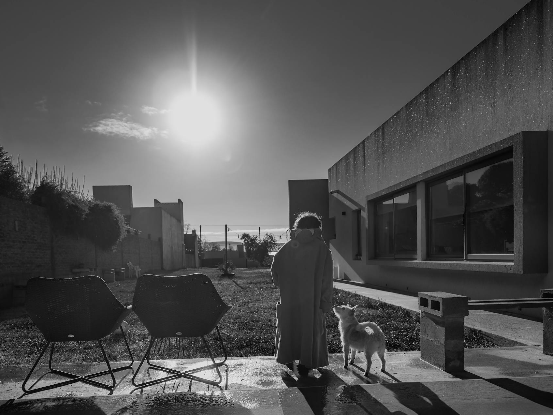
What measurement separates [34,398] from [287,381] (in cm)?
194

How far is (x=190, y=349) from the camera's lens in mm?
5150

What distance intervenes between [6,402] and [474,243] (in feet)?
25.0

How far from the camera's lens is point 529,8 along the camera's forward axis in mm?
6352

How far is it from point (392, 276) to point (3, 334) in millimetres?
9836

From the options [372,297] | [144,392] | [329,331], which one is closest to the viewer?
[144,392]

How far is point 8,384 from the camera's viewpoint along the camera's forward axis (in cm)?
350

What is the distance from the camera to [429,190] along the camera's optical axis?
31.8 feet

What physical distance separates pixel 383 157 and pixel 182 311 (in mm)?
10154

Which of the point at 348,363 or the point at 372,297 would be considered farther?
the point at 372,297

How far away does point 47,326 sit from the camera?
139 inches

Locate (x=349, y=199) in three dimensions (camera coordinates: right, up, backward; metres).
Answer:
(2.97, 0.33, -16.13)

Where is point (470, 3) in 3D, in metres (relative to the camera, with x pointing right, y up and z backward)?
(3.87, 4.06, -7.86)

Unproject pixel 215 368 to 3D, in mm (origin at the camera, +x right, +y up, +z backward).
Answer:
(-584, -1562, -3884)

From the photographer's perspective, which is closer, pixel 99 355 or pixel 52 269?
pixel 99 355

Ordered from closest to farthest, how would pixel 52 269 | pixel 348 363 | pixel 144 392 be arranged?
pixel 144 392, pixel 348 363, pixel 52 269

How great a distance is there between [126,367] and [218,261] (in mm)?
53965

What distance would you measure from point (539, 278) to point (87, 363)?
6.35 m

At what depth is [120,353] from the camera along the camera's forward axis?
508 centimetres

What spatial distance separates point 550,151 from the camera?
19.4ft

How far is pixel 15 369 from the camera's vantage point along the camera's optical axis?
3.96 meters

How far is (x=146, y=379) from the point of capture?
3.54m

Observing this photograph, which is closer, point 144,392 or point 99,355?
point 144,392
